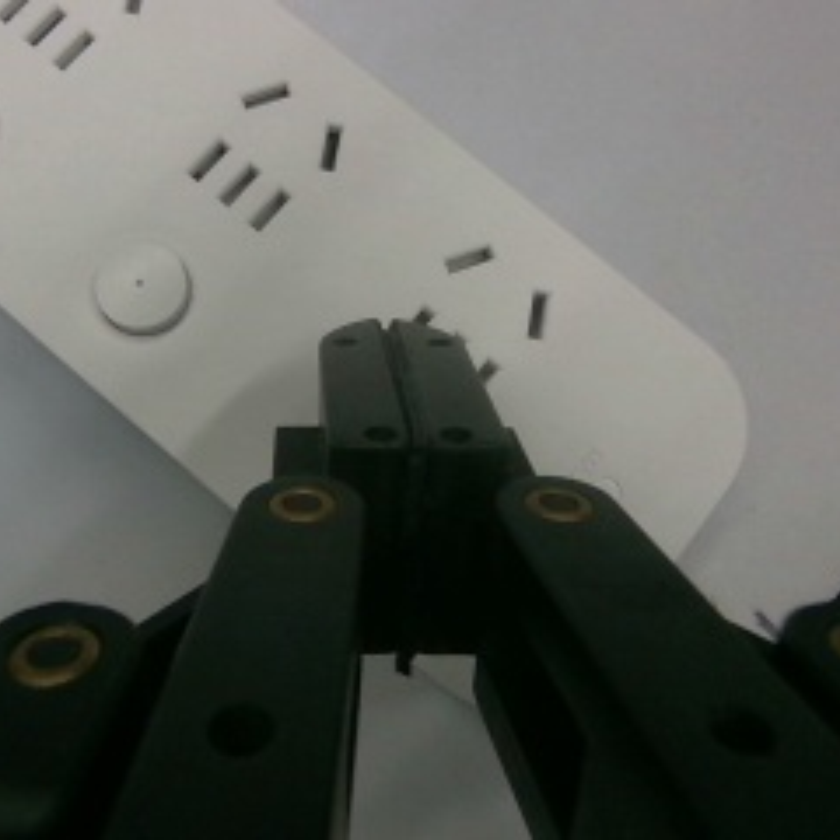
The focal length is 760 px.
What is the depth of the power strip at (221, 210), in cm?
12.3
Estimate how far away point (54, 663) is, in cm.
6.1
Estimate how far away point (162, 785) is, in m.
0.047
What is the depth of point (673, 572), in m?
0.068
